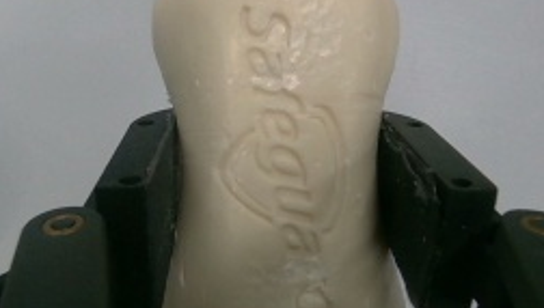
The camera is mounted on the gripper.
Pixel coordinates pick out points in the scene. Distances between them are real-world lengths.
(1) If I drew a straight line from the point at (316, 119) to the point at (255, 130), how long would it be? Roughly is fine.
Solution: 1 cm.
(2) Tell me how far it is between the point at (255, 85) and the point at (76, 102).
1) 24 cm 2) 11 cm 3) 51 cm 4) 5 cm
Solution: 2)
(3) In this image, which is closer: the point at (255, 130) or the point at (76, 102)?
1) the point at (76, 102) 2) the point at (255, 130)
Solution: 2)
